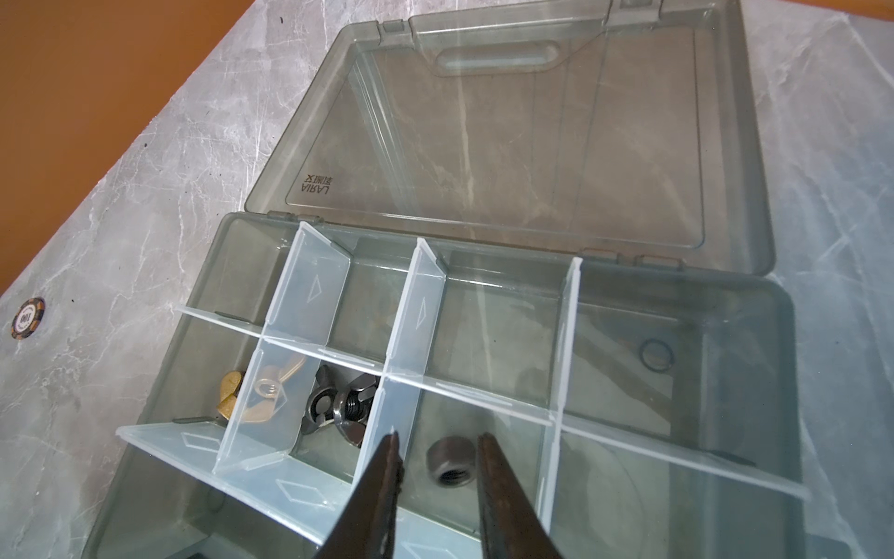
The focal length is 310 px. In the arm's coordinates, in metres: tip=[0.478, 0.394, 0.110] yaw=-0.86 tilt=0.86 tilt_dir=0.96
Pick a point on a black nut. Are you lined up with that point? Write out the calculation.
Black nut: at (451, 453)
Spot straight below the gripper: (477, 425)
Offset right in the image ≈ -0.013 m
Offset up in the image ≈ -0.012 m
Image right, in the arm's axes = (cos(yaw), sin(yaw)) = (cos(-0.86), sin(-0.86)) = (0.652, -0.758)
Image up, in the arm's axes = (-sin(yaw), cos(yaw)) = (0.758, 0.652)
Move = offset right × image right + offset up × image up = -0.013 × (0.652, -0.758) + (-0.012) × (0.758, 0.652) = (-0.018, 0.002) m
Goal = tip + move = (0.478, 0.394) + (-0.018, 0.002) = (0.460, 0.396) m
Length of the move = √((-0.018)² + 0.002²) = 0.018 m
Lined up (within 0.02 m)? 0.018 < 0.02, so yes
